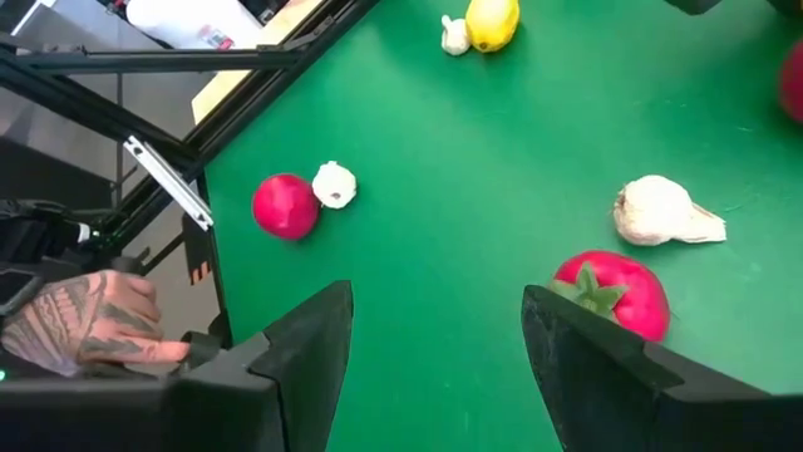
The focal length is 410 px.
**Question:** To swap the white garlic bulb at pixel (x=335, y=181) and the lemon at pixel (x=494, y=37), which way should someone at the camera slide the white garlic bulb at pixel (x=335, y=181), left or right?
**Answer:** Right

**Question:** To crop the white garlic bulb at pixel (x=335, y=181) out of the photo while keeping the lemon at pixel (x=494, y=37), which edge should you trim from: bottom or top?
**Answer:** Bottom

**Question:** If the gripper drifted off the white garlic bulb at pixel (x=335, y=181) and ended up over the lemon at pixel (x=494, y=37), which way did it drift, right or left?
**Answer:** Right

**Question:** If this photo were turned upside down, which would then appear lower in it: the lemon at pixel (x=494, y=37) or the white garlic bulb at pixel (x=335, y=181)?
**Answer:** The lemon

